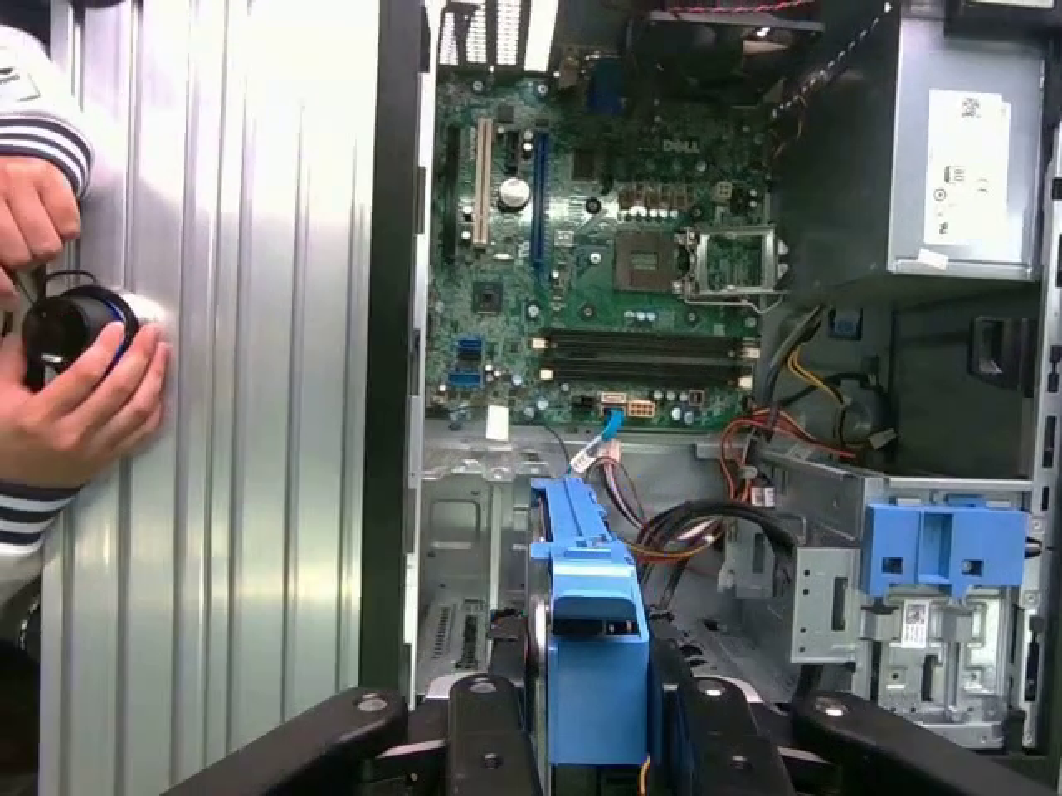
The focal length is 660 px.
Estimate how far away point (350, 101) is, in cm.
46.4
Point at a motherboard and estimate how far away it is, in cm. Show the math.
Location: (606, 247)
Edge pixels: (598, 418), (610, 74)
Apparent size = sqrt((610 - 598)^2 + (418 - 74)^2) = 344 px
Real size: about 23.2 cm
Distance from the camera = focal length * real size / apparent size = 660 * 23.2 / 344 = 44.5 cm
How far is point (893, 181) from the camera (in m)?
0.331
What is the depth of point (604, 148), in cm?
46.0
